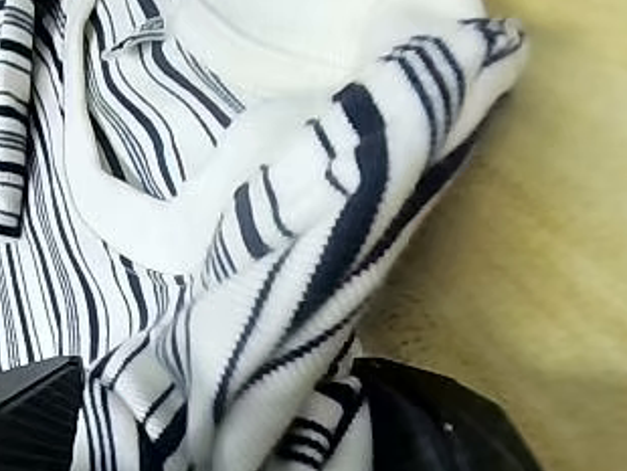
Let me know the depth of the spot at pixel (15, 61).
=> about 20 centimeters
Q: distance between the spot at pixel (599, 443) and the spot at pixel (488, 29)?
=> about 5 centimeters
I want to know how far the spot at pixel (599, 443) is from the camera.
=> about 7 centimeters
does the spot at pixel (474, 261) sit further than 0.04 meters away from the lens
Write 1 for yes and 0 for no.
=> 1
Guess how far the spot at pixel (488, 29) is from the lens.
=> about 9 centimeters
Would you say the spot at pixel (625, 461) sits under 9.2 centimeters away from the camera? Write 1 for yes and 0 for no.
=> 1
